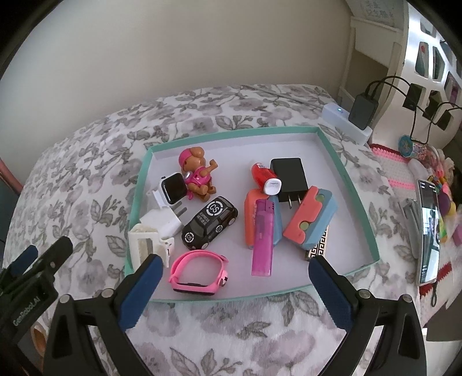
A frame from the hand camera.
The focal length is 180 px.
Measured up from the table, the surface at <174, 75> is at 53 mm.
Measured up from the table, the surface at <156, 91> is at 16 mm.
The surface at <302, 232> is 31 mm above the table.
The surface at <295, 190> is 28 mm above the table.
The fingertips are 71 mm off the table.
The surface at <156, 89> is 22 mm above the table.
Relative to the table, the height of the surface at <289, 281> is 0 mm.
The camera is 201 mm above the table.
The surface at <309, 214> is 34 mm above the table.
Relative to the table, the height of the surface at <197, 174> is 28 mm.
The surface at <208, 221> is 31 mm above the table.
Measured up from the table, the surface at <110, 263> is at 0 mm.
